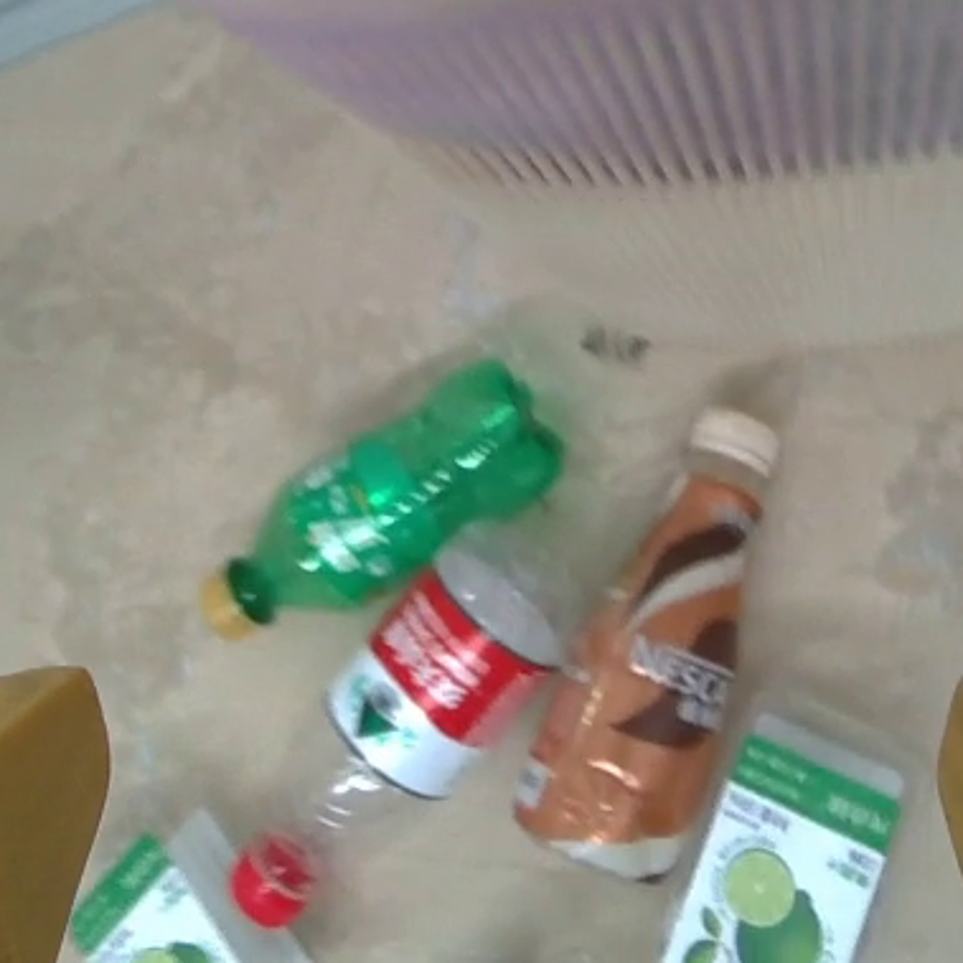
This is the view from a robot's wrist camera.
the brown bottle at [654, 679] left-right relation to gripper	right
gripper approach distance the brown bottle at [654, 679]	18.2 cm
